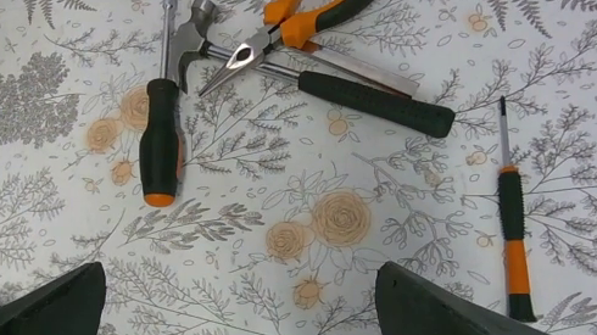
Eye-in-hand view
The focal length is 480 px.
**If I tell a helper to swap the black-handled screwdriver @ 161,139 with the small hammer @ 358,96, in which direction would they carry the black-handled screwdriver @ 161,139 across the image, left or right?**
right

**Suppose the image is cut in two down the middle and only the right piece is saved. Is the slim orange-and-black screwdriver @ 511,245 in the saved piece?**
yes

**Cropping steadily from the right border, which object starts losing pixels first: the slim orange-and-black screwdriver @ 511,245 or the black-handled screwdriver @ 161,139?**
the slim orange-and-black screwdriver

